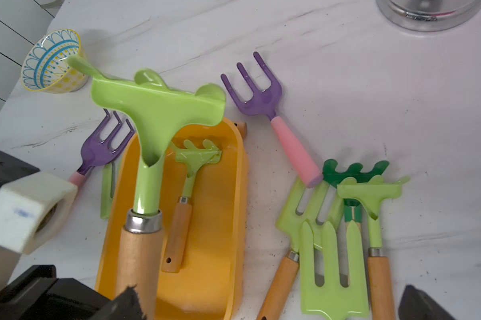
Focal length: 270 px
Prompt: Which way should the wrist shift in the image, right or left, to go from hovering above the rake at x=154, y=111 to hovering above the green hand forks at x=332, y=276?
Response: Right

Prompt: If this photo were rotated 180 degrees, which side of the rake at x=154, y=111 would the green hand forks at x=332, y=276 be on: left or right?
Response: Left

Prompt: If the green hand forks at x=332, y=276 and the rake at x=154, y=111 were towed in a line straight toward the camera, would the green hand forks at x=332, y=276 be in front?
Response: No

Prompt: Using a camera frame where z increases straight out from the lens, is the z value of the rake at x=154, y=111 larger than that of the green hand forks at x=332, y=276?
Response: No

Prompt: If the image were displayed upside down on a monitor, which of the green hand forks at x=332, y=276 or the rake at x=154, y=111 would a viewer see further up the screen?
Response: The green hand forks

